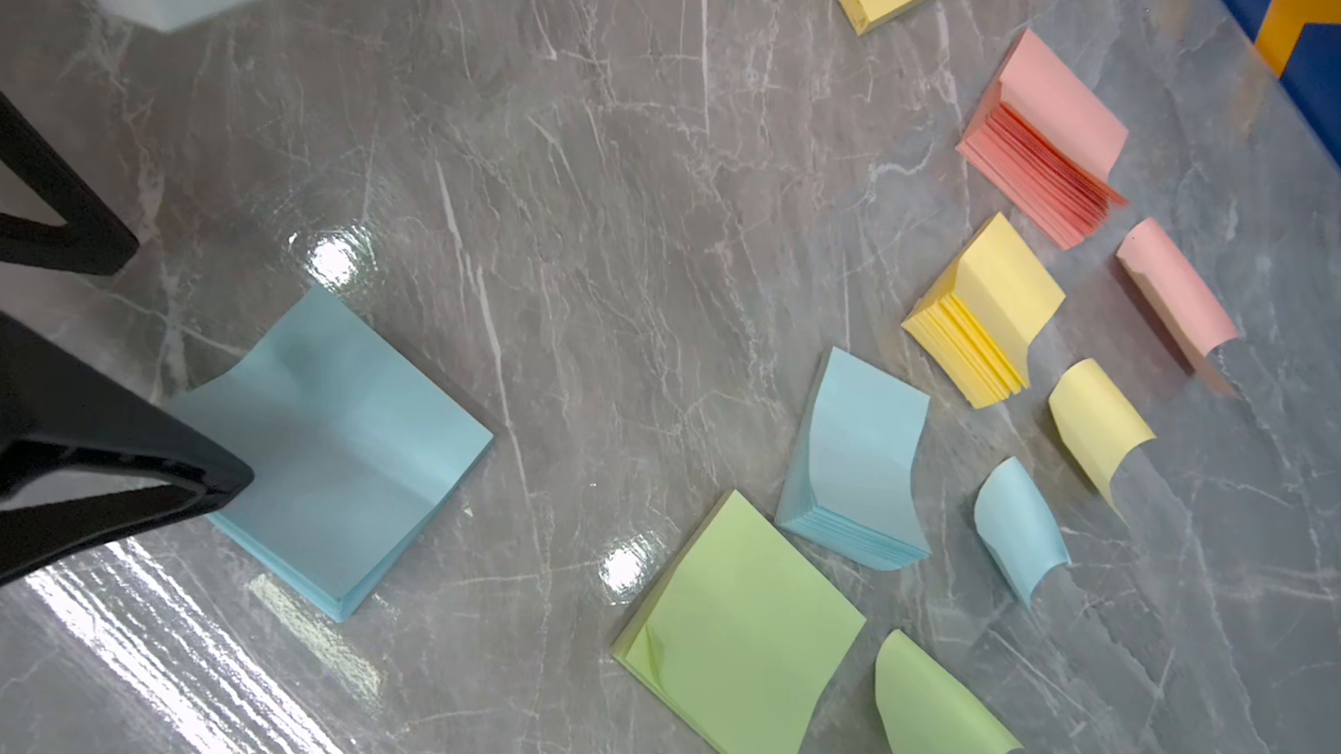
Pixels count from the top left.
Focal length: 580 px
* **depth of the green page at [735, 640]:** 22.1 centimeters.
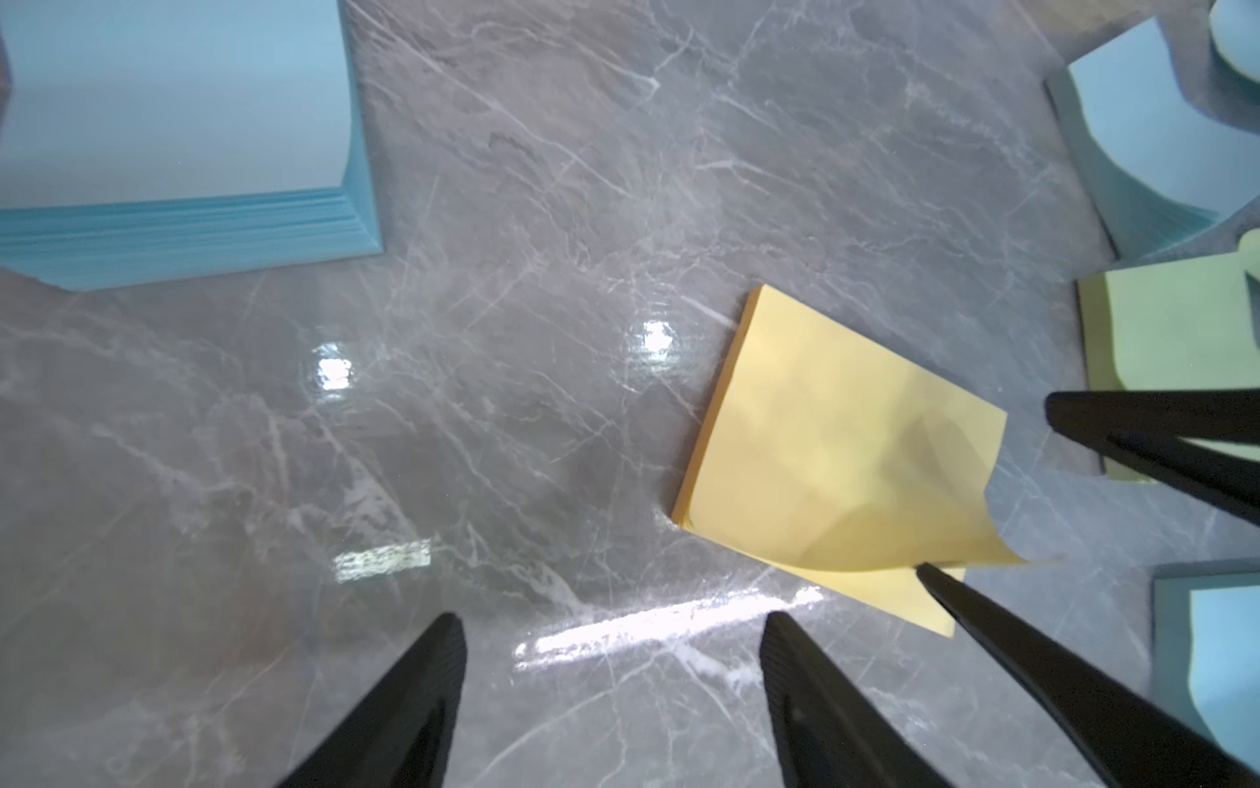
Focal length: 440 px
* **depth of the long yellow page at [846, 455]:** 14.7 centimeters.
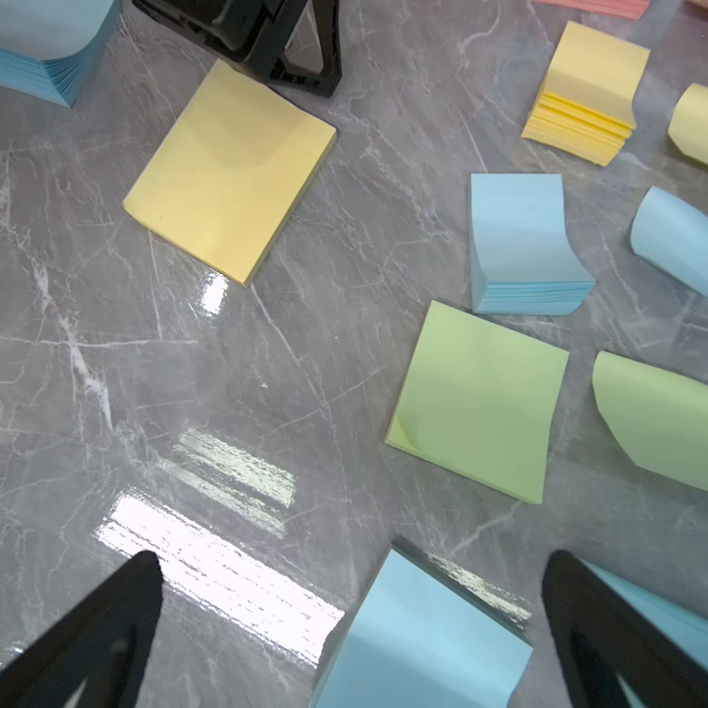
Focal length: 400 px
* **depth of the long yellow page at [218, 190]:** 22.9 centimeters.
